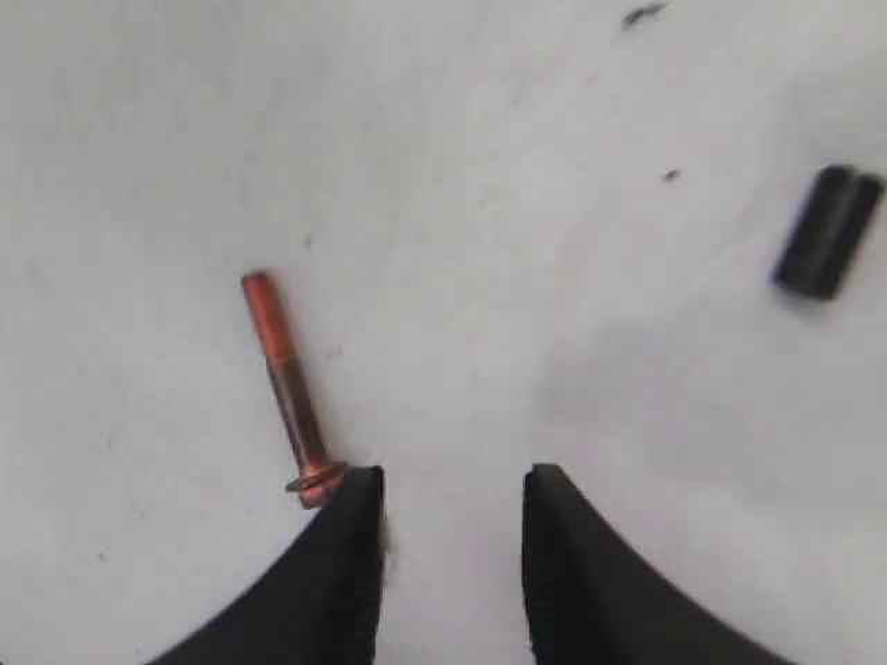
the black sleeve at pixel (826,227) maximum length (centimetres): 3.6
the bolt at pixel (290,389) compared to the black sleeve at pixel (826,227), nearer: black sleeve
